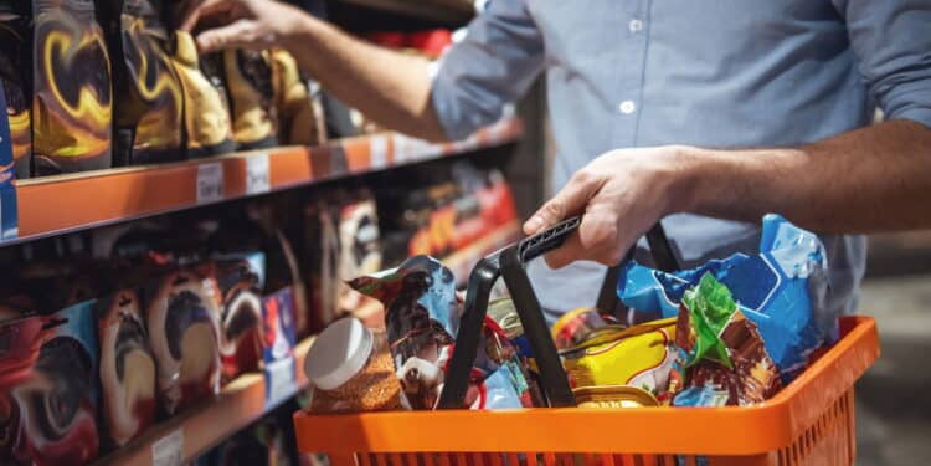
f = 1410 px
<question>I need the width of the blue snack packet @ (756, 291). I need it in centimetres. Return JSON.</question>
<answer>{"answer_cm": 17.9}</answer>
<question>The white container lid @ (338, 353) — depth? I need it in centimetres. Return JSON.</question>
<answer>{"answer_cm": 119.7}</answer>
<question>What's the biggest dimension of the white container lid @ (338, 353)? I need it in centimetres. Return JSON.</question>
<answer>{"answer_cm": 6.5}</answer>
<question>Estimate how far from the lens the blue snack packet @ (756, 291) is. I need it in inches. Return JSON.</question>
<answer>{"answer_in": 48.4}</answer>
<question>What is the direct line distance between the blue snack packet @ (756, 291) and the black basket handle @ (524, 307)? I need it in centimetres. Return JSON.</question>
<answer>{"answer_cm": 23.0}</answer>
